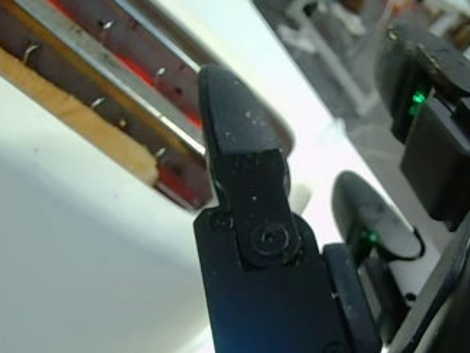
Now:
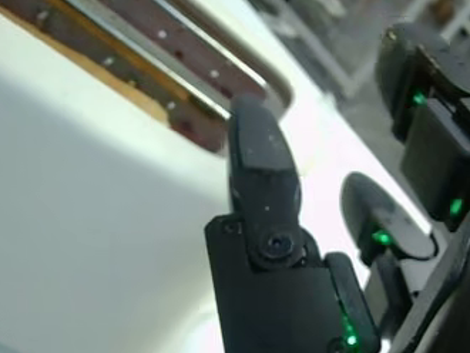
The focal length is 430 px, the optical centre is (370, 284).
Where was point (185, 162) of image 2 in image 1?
[161, 226]
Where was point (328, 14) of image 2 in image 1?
[348, 32]
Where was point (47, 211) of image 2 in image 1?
[10, 262]
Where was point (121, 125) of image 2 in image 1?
[93, 184]
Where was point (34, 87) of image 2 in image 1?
out of view
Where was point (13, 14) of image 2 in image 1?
out of view
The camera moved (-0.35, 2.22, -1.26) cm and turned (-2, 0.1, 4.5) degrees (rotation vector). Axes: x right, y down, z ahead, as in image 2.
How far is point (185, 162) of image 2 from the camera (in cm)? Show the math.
In image 1: (161, 226)
Lens distortion: small
Corrected for the turn = (161, 226) rotated by (2, -0.1, -4.5) degrees = (155, 227)
Shift in y = 227 - 162 = 65 px
Pixels from centre = 227 - 284 = -57 px
Depth = (focal length * move down - pixels from centre * move ahead) / shift = (430 * 2.22 - (-57) * (-1.26)) / 65 = (954.6 - 71.82) / 65 = 882.78 / 65 = 13.6 cm
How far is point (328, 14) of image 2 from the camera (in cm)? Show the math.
In image 1: (348, 32)
Lens distortion: small
Corrected for the turn = (348, 32) rotated by (2, -0.1, -4.5) degrees = (326, 14)
Shift in x = 326 - 328 = -2 px, too small to triangulate
Depth ≈ 264.8 cm
